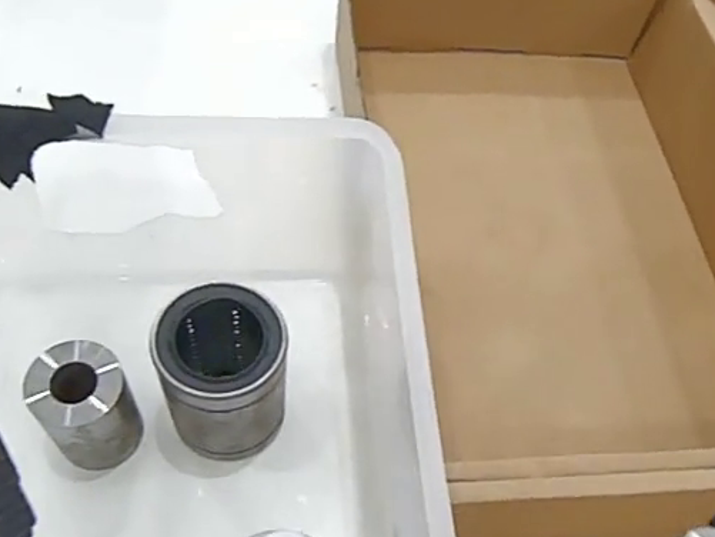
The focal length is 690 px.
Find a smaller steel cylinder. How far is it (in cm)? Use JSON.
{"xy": [82, 404], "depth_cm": 26.4}
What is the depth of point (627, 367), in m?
0.36
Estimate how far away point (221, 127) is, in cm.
27.4
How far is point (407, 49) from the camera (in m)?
0.45
